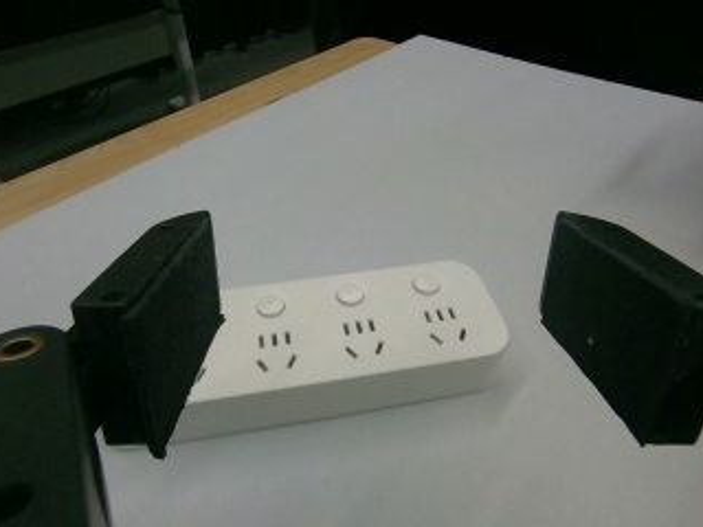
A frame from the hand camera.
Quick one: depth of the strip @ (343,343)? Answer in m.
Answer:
0.234 m.
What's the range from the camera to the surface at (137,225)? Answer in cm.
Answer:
35.4 cm.
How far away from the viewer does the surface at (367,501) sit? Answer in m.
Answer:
0.209 m.
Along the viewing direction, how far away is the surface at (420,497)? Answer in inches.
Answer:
8.3 in.
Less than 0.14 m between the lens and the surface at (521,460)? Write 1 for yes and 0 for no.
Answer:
0
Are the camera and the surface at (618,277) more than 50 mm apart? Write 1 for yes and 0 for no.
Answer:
1
